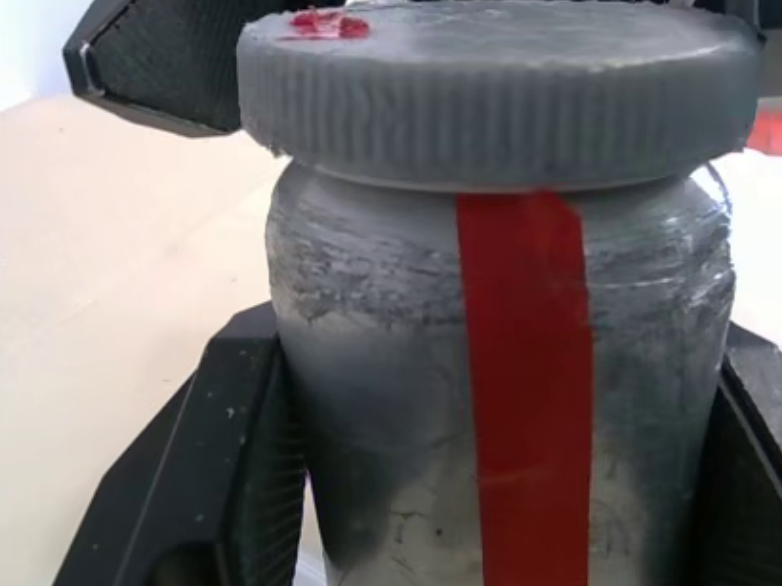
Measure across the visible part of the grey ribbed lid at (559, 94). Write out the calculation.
Physical size ≈ 4.5 cm
Edges: (241, 94), (758, 94)
Size in pixels = 758 - 241 = 517 px
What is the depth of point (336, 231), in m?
0.064
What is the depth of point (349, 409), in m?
0.068
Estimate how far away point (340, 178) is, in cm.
6.3
